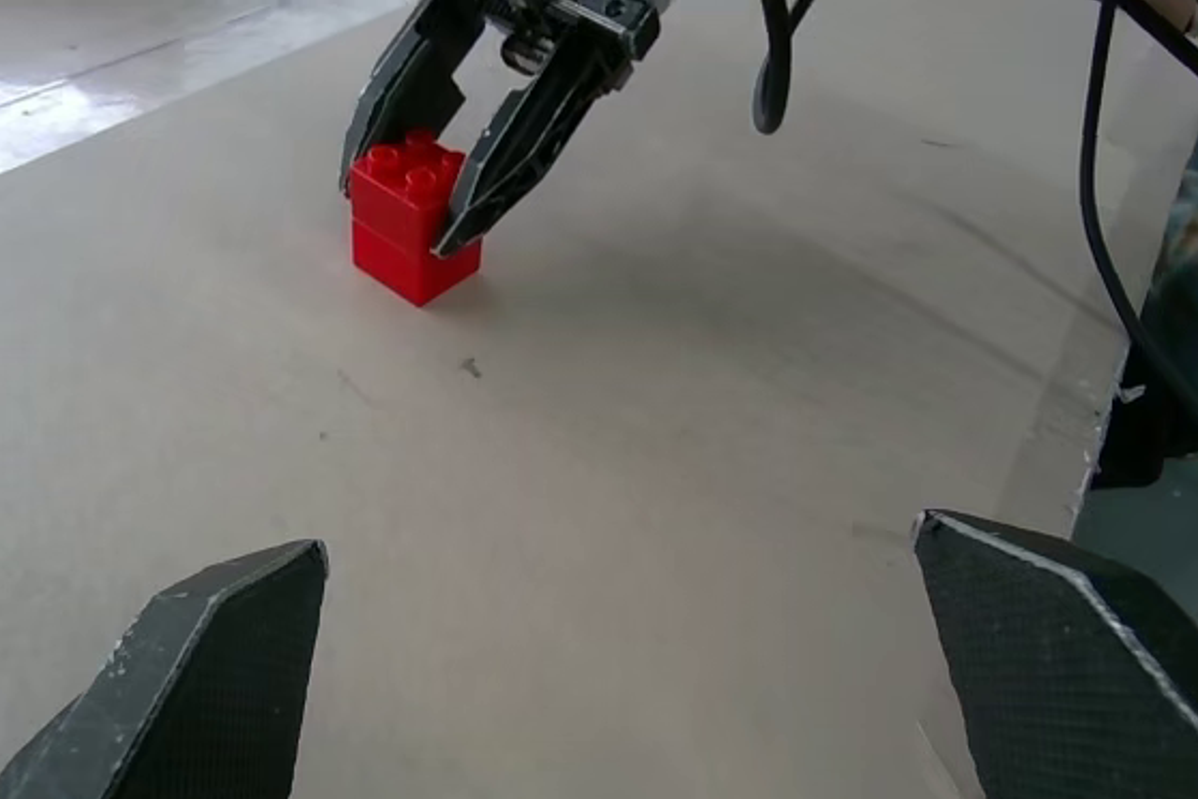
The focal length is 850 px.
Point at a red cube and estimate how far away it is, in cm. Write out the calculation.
Pixel: (411, 211)
Endpoints: (397, 143), (425, 303)
Apparent size = √((425 - 397)² + (303 - 143)²) = 162 px
Real size ≈ 5.1 cm
Distance from the camera = focal length · real size / apparent size = 850 · 5.1 / 162 = 26.8 cm
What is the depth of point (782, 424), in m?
0.26
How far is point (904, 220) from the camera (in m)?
0.34
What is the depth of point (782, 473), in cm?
24.2
